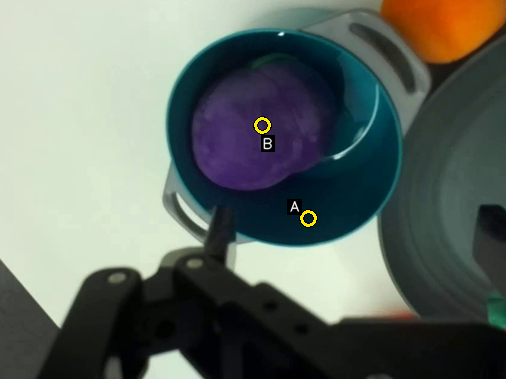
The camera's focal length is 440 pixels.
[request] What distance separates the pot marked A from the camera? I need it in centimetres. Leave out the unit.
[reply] 24.9
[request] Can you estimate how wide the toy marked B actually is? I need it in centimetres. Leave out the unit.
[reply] 8.1
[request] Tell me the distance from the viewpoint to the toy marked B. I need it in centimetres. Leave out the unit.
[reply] 21.8
